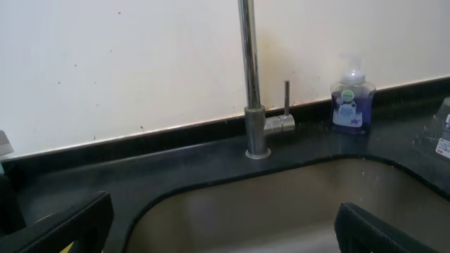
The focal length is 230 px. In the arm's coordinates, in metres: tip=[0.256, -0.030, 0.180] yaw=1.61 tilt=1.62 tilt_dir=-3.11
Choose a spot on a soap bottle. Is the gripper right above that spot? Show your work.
Soap bottle: pixel (352, 91)
Spot straight below the gripper: below the image
Error right in the image: about 0.233 m
Error up in the image: about 0.372 m
Image right, in the arm's axes = (cos(yaw), sin(yaw)) = (cos(1.61), sin(1.61)) = (-0.039, 0.999)
Image up, in the arm's axes = (-sin(yaw), cos(yaw)) = (-0.999, -0.039)
Move = error right * image right + error up * image up = 0.233 * (-0.039, 0.999) + 0.372 * (-0.999, -0.039) = (-0.381, 0.218) m
Goal = tip + move = (0.256, -0.030) + (-0.381, 0.218) = (-0.125, 0.188) m
Distance to move = sqrt((-0.381)^2 + 0.218^2) = 0.439 m
Lined up (within 0.02 m)? 0.439 >= 0.02, so no
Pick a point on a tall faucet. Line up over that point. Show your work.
Tall faucet: pixel (261, 126)
Spot straight below the gripper: below the image
Error right in the image: about 0.043 m
Error up in the image: about 0.307 m
Image right, in the arm's axes = (cos(yaw), sin(yaw)) = (cos(1.61), sin(1.61)) = (-0.039, 0.999)
Image up, in the arm's axes = (-sin(yaw), cos(yaw)) = (-0.999, -0.039)
Move = error right * image right + error up * image up = 0.043 * (-0.039, 0.999) + 0.307 * (-0.999, -0.039) = (-0.308, 0.031) m
Goal = tip + move = (0.256, -0.030) + (-0.308, 0.031) = (-0.052, 0.001) m
Distance to move = sqrt((-0.308)^2 + 0.031^2) = 0.310 m
Lined up before the move (within 0.02 m)? 0.310 >= 0.02, so no
